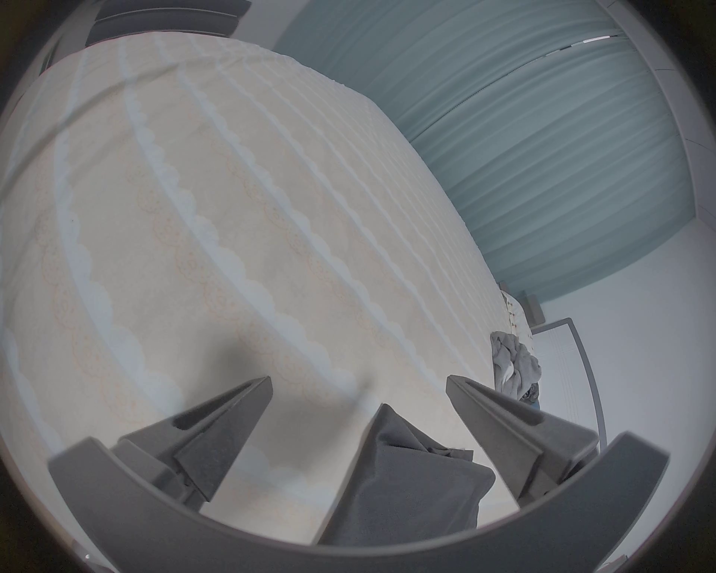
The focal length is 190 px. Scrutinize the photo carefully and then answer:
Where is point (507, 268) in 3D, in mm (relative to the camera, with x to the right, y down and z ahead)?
(1217, -153, 1329)

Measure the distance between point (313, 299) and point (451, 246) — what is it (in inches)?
19.32

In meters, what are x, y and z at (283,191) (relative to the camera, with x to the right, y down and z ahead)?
(-0.069, -0.089, 0.162)

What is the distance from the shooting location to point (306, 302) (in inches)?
5.53

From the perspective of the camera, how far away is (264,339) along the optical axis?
0.110 meters

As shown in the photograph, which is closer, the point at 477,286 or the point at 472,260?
the point at 477,286

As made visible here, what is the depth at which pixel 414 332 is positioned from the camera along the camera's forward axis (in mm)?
224

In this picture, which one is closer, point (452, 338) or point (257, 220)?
point (257, 220)

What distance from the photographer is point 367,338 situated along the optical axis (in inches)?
6.64

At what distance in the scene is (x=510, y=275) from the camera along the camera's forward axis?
1370mm

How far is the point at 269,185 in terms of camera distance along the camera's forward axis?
15.3cm

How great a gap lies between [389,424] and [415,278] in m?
0.195

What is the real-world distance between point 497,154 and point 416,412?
1.482 meters

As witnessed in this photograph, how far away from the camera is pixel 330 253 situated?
17.5 centimetres

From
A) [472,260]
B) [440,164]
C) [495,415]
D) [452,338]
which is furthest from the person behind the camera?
[440,164]

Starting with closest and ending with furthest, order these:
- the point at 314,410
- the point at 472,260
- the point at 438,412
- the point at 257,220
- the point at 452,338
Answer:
1. the point at 314,410
2. the point at 257,220
3. the point at 438,412
4. the point at 452,338
5. the point at 472,260

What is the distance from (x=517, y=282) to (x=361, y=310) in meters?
1.826

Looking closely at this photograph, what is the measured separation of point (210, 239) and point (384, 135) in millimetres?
687

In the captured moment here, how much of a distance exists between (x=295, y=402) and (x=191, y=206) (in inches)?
5.79

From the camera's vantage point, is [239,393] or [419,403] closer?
[239,393]

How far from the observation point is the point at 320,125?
0.854 feet

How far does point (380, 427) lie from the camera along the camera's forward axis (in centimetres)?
13.3

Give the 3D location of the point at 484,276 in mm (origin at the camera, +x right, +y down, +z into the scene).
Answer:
(589, -51, 800)
